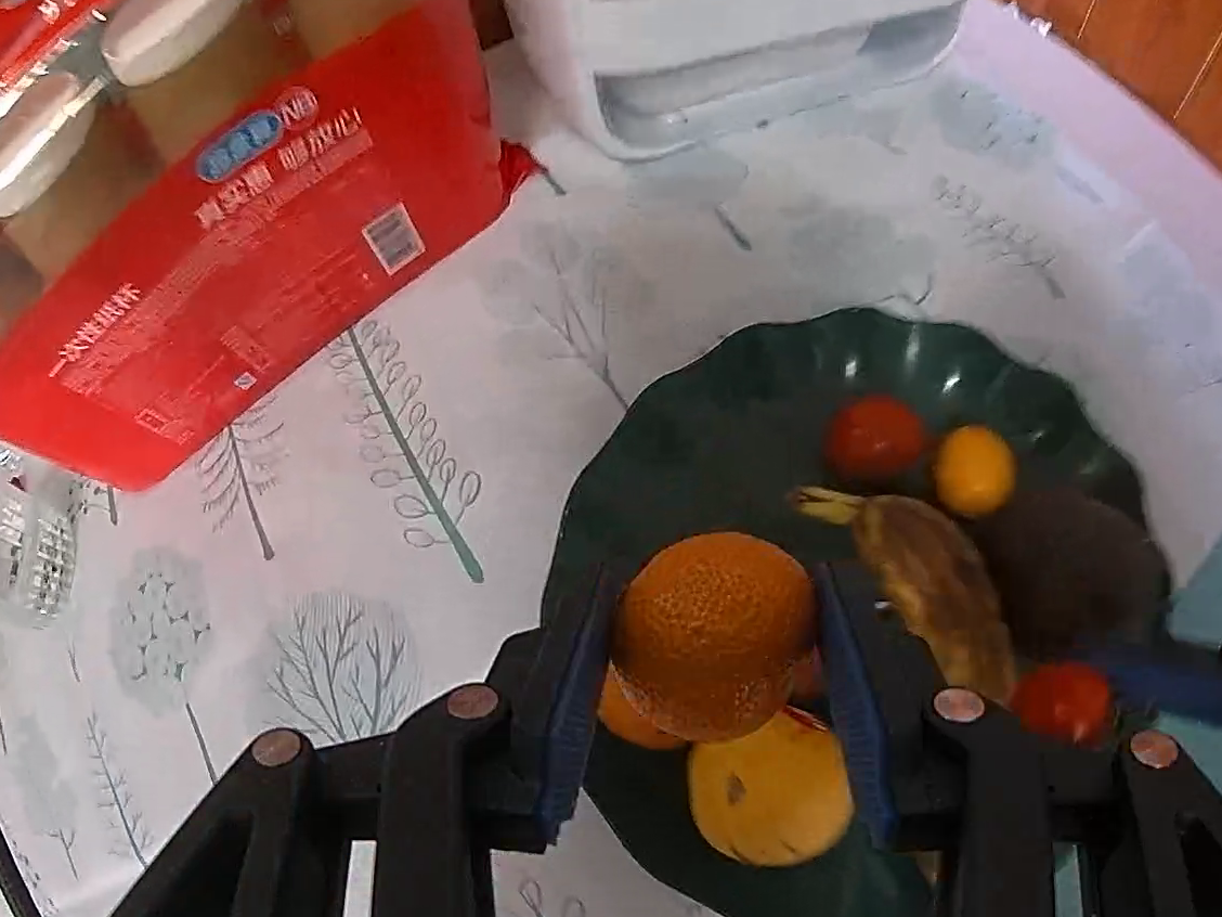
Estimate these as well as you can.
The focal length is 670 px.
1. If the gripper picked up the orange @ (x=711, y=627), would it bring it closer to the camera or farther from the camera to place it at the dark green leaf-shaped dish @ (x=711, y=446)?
Farther.
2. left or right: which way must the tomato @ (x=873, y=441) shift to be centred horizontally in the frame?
Left.
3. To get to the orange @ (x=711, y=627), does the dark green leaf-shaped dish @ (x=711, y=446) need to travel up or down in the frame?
Down.
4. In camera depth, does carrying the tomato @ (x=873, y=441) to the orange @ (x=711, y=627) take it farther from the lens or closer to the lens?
Closer.
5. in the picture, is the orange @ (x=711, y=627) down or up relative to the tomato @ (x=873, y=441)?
Down.
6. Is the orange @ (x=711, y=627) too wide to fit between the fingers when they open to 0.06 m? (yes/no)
No.
